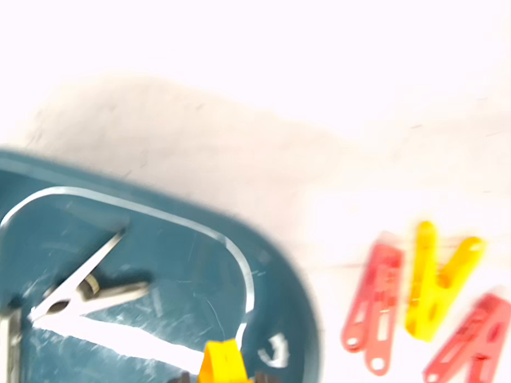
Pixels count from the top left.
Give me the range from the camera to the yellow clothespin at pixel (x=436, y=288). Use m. 0.184
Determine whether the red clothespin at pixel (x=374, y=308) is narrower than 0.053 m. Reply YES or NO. YES
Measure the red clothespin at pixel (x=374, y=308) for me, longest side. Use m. 0.057
